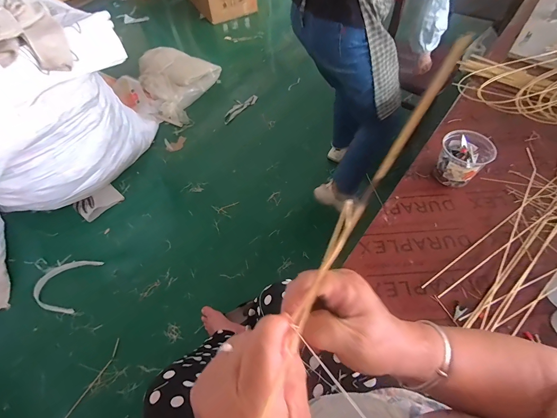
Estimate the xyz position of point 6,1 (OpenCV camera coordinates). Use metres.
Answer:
(-1.127, -0.856, 1.236)

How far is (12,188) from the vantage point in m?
1.355

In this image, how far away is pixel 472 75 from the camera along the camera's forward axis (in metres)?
1.007

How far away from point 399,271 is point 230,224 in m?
0.973

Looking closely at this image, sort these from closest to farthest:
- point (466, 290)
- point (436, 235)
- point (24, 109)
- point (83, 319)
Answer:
point (466, 290) → point (436, 235) → point (24, 109) → point (83, 319)

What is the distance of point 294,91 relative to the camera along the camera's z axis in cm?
199.4

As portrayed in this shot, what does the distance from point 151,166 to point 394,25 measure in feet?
5.168

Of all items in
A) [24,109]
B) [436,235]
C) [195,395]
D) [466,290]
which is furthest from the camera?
[24,109]

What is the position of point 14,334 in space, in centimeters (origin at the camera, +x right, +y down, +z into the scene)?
(-112.7, 53.6, 127.5)

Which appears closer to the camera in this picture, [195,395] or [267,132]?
[195,395]

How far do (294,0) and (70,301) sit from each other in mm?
1533

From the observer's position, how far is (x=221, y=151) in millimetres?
1908

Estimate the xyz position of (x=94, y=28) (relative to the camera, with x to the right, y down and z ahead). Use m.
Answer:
(-0.815, -0.797, 1.321)

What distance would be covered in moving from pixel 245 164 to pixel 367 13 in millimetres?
1134

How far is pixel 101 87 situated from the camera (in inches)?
54.77

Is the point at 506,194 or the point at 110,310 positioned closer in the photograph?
the point at 506,194

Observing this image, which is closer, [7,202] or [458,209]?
[458,209]

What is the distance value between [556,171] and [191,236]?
138.0 centimetres

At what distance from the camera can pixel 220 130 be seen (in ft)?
6.392

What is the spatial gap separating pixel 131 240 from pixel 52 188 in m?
0.431

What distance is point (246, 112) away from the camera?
200.0 cm

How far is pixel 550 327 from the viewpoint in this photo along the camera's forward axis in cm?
58.4

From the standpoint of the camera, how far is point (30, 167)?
4.201ft
